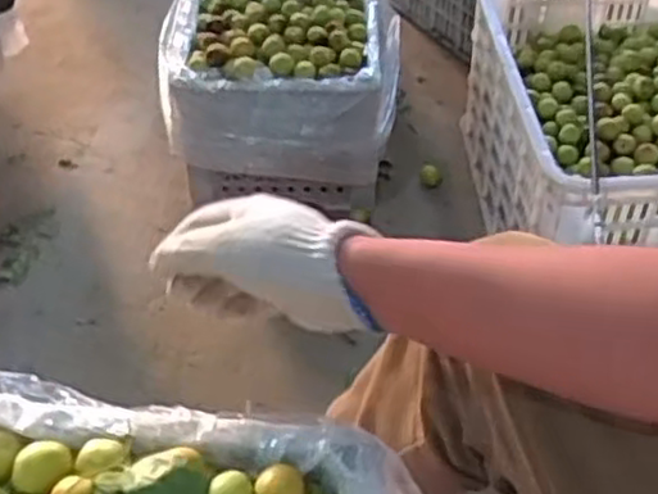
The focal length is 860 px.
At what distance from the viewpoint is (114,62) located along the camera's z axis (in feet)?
5.474

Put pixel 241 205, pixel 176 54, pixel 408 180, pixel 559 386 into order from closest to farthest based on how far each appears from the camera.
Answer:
pixel 559 386 < pixel 241 205 < pixel 176 54 < pixel 408 180

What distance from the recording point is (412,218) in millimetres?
1359

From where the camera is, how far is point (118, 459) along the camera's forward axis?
516 mm

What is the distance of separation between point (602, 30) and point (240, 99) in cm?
63.7

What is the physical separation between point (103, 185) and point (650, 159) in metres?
0.835

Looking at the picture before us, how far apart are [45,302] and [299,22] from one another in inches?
20.92

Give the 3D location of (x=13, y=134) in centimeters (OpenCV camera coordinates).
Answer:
(-53.5, -19.4, 150.8)

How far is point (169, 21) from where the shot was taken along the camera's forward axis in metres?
1.365

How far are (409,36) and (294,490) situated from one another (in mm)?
1300

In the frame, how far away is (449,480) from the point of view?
2.206ft

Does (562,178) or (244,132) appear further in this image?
(244,132)

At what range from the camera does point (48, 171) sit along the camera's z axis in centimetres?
139.9

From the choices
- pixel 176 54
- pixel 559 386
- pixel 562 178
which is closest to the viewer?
pixel 559 386

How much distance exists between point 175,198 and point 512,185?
0.546 m

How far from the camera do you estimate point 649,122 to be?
1.137 m

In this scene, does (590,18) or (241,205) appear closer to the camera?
(241,205)

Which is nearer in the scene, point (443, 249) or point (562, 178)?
point (443, 249)

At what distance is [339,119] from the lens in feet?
3.936

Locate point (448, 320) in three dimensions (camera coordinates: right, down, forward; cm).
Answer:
(6.8, 4.1, 48.6)

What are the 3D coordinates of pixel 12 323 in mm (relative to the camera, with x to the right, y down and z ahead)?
(-430, 103, 1224)

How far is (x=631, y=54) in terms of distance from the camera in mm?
1252

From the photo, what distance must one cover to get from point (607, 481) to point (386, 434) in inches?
8.07
